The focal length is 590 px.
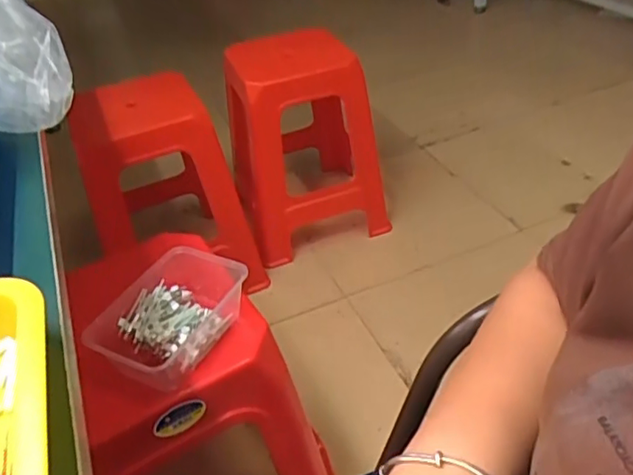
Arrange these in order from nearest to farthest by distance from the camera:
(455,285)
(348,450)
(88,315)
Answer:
1. (88,315)
2. (348,450)
3. (455,285)

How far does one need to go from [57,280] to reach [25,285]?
0.185 feet

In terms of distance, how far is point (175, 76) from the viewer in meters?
1.13

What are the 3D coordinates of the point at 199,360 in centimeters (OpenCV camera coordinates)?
(-12.8, 13.5, 64.4)

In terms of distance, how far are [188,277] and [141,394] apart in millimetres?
154

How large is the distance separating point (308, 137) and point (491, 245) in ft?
1.88

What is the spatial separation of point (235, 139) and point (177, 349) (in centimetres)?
81.0

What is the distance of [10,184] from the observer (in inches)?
19.20

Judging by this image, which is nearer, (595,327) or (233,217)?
(595,327)

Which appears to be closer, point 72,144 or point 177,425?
point 177,425

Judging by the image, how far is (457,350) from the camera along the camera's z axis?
0.52 m

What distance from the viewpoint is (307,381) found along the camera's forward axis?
43.70 inches

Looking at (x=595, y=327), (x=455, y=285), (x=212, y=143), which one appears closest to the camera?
(x=595, y=327)

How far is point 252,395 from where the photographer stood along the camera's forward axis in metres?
0.67

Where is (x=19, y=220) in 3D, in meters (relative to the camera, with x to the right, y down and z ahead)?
(-0.232, -0.013, 0.458)

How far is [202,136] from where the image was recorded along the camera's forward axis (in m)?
1.19

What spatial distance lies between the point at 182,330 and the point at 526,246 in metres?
1.00

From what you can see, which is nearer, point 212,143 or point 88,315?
point 88,315

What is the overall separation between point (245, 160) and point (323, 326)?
16.36 inches

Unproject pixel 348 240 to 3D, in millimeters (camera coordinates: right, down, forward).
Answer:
(79, 6, 1463)

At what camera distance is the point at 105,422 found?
62.7cm

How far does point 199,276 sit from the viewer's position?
720 millimetres

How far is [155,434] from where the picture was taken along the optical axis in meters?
0.63
